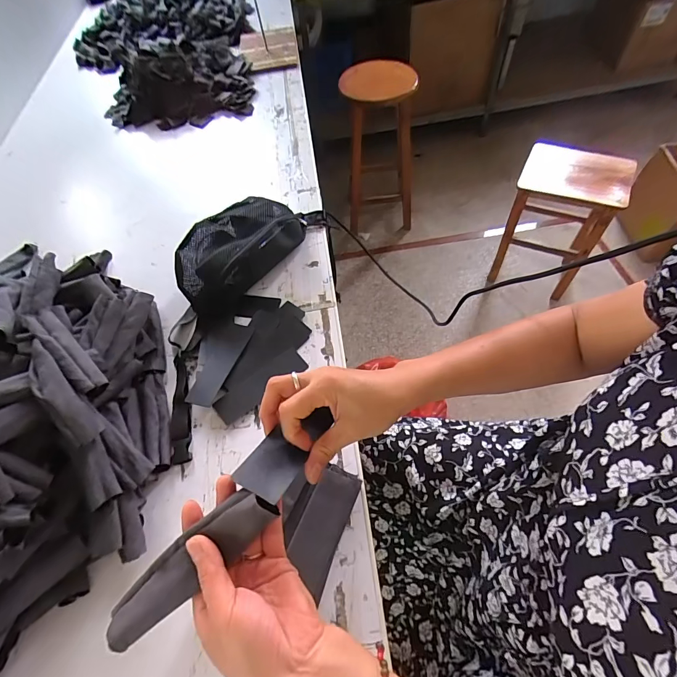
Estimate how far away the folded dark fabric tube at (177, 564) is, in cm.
28.8
